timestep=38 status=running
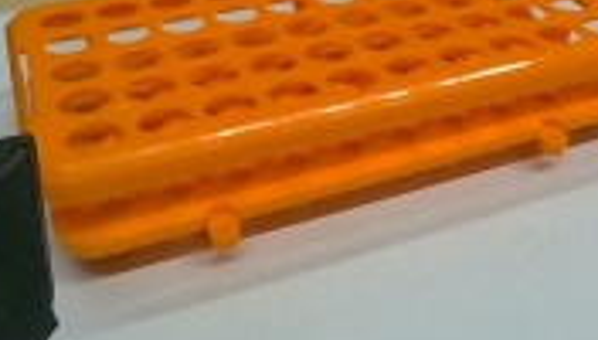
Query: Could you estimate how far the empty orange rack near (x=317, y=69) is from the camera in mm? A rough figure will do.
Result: 271 millimeters.
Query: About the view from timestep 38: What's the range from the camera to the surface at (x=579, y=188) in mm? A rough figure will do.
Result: 287 millimeters.
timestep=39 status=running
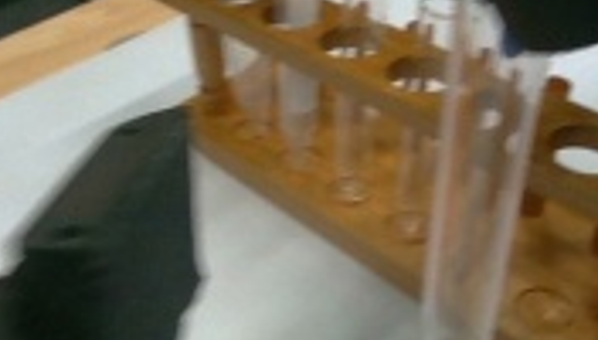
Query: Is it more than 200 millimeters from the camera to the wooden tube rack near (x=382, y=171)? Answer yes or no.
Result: Yes.
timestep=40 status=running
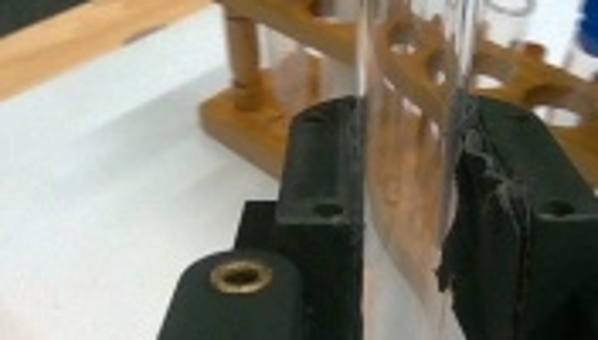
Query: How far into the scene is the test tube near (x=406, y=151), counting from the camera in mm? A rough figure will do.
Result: 78 millimeters.
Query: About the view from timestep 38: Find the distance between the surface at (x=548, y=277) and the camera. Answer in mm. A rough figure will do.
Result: 251 millimeters.
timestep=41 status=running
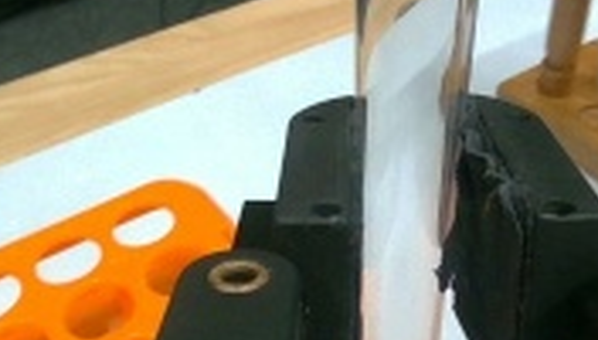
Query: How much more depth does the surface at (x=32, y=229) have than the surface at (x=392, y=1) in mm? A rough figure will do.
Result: 219 millimeters.
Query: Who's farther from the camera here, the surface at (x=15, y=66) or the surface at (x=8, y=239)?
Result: The surface at (x=15, y=66).
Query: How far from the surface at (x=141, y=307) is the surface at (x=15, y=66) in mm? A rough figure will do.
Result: 1498 millimeters.
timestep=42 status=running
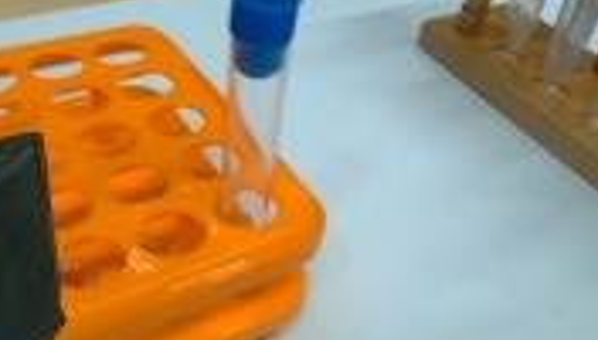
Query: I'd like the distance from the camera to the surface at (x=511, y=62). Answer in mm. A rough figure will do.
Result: 353 millimeters.
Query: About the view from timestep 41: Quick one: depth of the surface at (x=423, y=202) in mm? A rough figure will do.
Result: 81 millimeters.
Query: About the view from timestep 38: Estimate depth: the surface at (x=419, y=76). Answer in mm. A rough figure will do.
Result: 265 millimeters.
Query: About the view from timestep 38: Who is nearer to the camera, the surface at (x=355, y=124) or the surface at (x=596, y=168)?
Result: The surface at (x=355, y=124).
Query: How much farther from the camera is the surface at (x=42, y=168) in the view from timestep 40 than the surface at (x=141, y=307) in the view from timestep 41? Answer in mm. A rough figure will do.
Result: 148 millimeters.
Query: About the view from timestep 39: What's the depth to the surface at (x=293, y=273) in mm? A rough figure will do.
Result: 290 millimeters.
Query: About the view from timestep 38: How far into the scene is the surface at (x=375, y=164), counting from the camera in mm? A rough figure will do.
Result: 269 millimeters.
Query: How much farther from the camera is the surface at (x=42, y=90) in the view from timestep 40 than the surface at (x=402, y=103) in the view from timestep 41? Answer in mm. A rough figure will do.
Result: 315 millimeters.
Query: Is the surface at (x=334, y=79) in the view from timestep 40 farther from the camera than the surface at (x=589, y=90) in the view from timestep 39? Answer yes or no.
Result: No.
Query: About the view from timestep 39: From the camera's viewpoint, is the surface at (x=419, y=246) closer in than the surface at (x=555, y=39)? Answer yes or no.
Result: No.
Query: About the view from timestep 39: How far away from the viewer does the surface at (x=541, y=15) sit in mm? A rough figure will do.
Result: 90 millimeters.
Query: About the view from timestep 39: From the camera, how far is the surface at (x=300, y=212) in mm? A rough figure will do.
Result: 306 millimeters.
